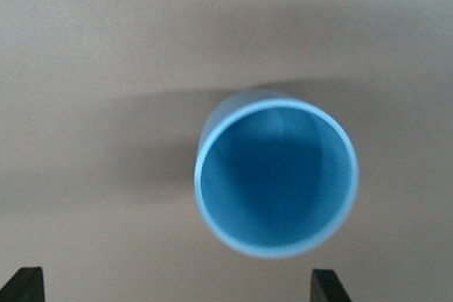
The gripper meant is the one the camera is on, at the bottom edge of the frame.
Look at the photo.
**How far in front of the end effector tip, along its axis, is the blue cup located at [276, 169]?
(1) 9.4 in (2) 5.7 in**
(2)

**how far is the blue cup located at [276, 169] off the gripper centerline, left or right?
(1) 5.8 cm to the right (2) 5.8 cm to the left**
(1)

